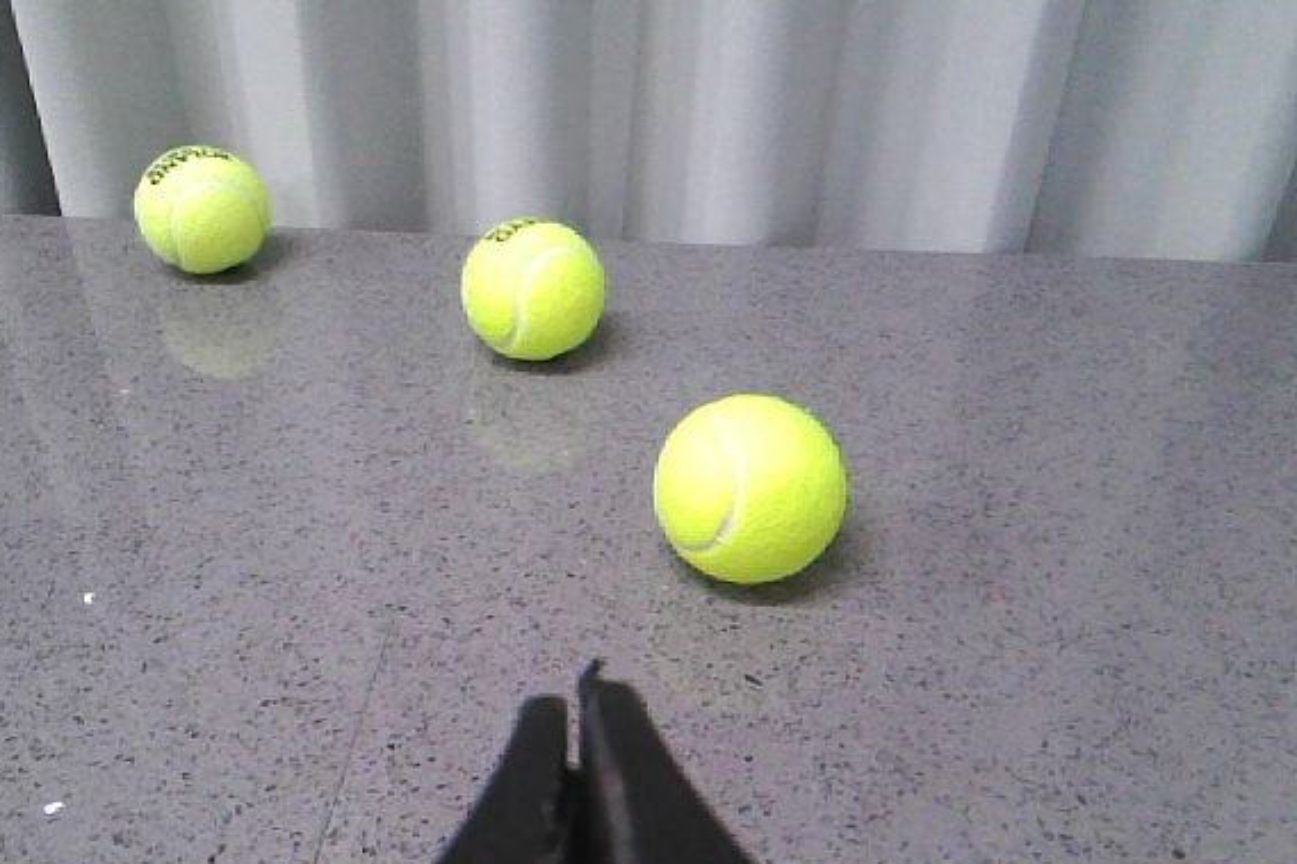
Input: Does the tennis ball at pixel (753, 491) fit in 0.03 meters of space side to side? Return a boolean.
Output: False
